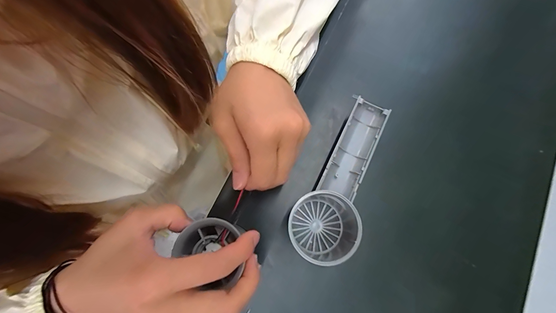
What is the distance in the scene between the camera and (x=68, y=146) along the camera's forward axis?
22.2cm

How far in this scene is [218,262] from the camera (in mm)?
177

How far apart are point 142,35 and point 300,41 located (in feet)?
0.405

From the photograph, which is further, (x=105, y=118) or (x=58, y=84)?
(x=105, y=118)

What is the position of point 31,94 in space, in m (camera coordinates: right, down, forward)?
(-0.153, -0.038, 0.164)

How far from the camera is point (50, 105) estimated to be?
7.04 inches

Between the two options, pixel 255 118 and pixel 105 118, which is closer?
pixel 255 118

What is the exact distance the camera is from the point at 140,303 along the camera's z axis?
0.514 ft

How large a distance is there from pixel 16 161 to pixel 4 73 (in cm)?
8.4

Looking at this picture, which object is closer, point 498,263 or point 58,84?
point 58,84

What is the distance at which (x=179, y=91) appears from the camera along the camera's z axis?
230 mm

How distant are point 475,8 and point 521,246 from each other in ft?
0.962

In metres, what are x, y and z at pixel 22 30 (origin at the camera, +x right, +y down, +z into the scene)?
(-0.130, -0.064, 0.135)

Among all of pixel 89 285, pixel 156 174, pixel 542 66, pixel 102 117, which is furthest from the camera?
pixel 542 66

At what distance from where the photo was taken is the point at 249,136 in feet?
0.602

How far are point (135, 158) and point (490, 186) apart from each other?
0.351m

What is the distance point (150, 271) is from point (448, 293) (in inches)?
10.08

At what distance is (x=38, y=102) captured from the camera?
17.1cm

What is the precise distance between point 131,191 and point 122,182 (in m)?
0.012

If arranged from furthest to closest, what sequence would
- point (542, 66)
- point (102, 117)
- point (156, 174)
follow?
point (542, 66) > point (156, 174) > point (102, 117)

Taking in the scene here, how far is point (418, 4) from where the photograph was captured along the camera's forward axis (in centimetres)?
34.2

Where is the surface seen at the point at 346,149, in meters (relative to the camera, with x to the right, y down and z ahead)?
(0.067, -0.007, 0.257)

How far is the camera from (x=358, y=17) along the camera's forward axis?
0.333 m
